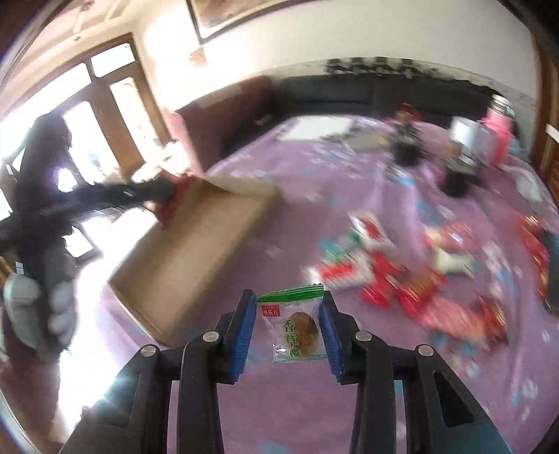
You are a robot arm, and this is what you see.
Is the box at (206, 251) nearer than 80 centimetres to the camera or not? Answer in JSON. -> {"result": true}
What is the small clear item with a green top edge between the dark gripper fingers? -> A small plastic packet
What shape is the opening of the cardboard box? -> Rectangular
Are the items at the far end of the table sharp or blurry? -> Blurry
